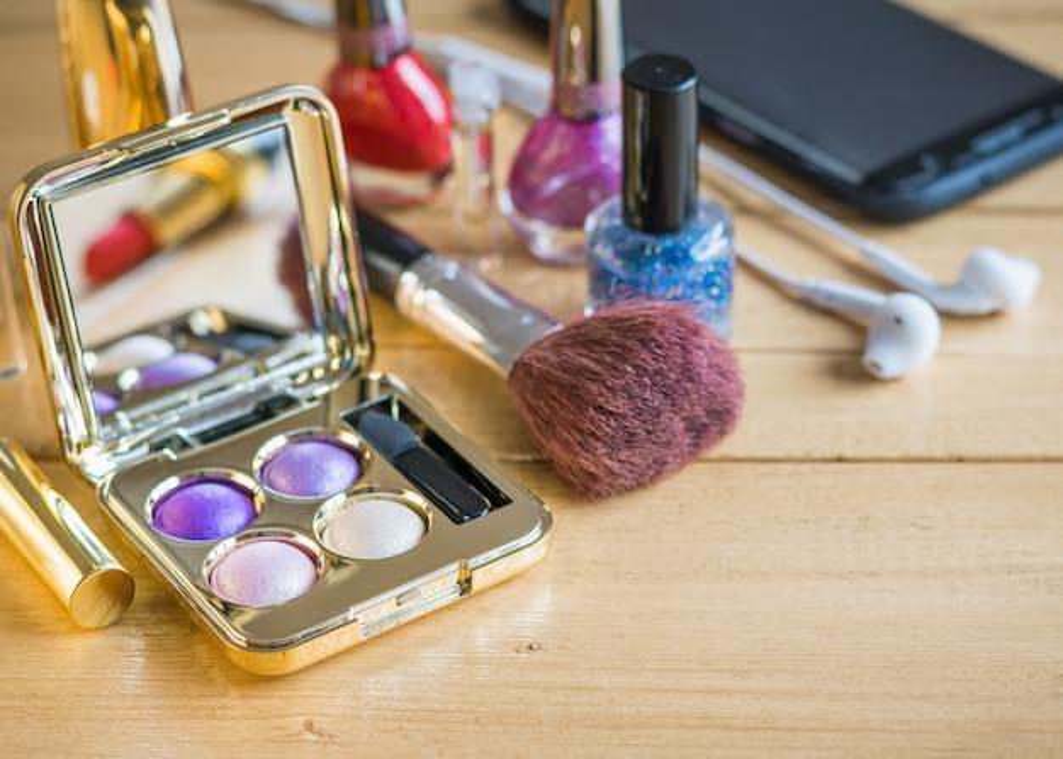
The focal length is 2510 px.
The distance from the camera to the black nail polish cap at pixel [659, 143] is 51.8 cm.
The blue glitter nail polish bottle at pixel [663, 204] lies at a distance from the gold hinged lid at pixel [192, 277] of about 10.2 cm.
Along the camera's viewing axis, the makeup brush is 50.4 cm out.
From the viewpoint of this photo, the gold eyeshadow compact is 53.1 cm away.
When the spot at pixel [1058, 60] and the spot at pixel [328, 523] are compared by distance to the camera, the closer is the spot at pixel [328, 523].
